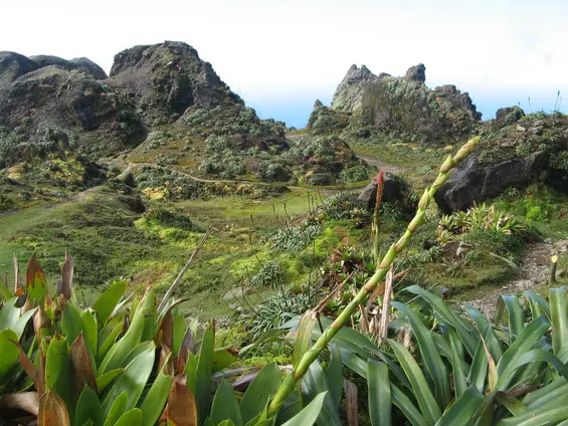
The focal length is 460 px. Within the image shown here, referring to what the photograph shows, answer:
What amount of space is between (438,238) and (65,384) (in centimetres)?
743

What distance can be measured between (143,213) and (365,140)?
2449 centimetres

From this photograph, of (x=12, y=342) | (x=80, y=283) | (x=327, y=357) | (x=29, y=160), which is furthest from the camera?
(x=29, y=160)

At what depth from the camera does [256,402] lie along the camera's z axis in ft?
5.38

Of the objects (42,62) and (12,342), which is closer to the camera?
(12,342)

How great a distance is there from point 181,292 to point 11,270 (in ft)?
13.1

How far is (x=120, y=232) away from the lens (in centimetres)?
1298

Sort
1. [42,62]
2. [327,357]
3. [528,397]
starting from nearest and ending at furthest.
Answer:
1. [528,397]
2. [327,357]
3. [42,62]

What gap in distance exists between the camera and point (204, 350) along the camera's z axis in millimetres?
1686

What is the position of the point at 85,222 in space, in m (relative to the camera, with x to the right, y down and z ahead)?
(-5.86, 0.28, 13.50)

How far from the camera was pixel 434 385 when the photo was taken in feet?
6.74

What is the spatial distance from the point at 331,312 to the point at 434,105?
31.3 meters

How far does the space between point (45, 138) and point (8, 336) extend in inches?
879

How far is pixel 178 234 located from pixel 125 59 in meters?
34.6

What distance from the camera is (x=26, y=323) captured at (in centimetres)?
199

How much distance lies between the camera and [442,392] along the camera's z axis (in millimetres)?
1973

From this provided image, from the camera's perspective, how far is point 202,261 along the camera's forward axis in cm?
1027

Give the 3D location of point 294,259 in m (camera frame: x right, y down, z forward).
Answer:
(0.18, 0.83, 8.09)

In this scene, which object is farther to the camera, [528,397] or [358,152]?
[358,152]

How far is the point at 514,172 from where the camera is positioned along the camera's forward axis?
1097 cm

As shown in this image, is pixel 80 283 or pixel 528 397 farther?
pixel 80 283

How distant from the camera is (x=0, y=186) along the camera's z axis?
15830mm

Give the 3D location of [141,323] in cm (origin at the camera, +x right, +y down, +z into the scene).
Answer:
(-58, 44, 184)
